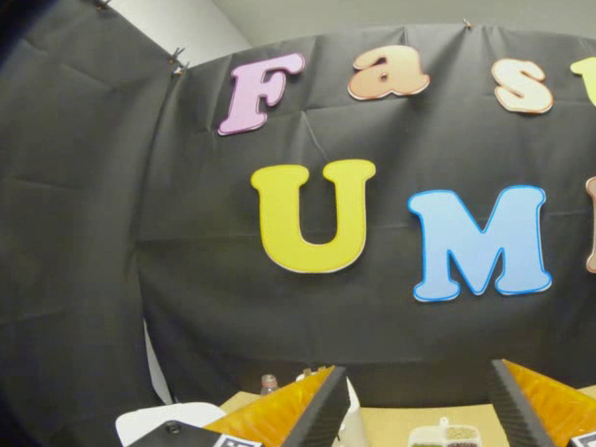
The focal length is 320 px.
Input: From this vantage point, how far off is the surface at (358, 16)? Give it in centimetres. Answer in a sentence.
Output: From the viewpoint of this photo, the surface at (358, 16) is 181.5 cm away.
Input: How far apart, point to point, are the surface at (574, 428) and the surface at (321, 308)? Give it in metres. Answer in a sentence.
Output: Measured in 3D, the distance from the surface at (574, 428) to the surface at (321, 308) is 0.788 m.
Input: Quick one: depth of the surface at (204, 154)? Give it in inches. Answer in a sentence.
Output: The surface at (204, 154) has a depth from the camera of 39.8 in.
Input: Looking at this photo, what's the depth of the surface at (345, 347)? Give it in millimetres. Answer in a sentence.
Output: The surface at (345, 347) lies at roughly 785 mm from the camera.
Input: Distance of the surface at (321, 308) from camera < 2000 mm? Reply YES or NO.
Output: YES.
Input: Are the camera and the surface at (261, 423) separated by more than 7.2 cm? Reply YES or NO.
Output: YES.
